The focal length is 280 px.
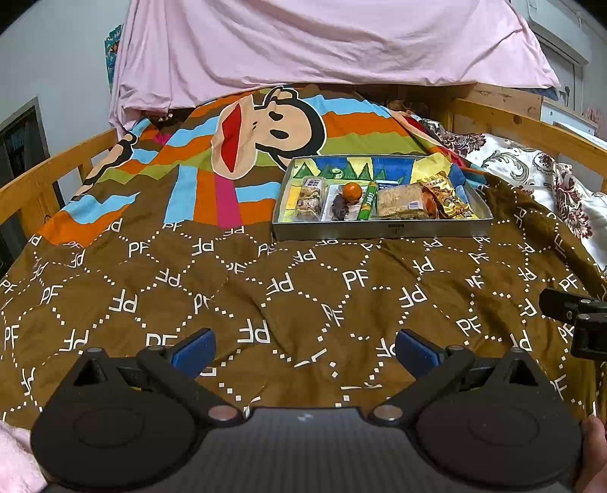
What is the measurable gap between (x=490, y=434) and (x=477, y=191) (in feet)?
1.765

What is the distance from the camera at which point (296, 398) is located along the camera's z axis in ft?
0.648

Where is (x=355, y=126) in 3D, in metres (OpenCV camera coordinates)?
(0.126, -0.349, 0.647)

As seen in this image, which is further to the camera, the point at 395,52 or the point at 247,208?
the point at 395,52

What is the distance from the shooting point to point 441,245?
372 mm

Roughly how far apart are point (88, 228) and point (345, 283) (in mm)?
432

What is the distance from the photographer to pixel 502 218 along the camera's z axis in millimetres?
403

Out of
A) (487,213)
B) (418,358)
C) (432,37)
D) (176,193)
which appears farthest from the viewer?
(432,37)

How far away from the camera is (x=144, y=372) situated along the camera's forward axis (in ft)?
0.257

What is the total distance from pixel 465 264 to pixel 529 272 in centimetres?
10.1

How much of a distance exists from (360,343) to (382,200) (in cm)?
26.2

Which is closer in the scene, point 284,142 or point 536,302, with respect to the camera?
point 536,302

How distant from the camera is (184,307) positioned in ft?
0.938

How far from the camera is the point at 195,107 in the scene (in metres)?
0.758

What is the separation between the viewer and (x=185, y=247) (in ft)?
1.175

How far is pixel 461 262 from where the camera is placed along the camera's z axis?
1.081ft

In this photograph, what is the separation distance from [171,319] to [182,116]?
2.613ft

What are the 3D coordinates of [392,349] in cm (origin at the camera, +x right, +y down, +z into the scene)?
(8.0, 8.0, 24.3)

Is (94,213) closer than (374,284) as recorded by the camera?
No

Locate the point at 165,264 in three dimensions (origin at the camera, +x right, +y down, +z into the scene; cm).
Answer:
(-17.9, 0.2, 32.9)

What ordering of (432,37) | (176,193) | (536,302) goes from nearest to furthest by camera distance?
1. (536,302)
2. (176,193)
3. (432,37)

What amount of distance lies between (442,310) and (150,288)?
1.084 ft

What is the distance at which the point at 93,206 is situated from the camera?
411mm
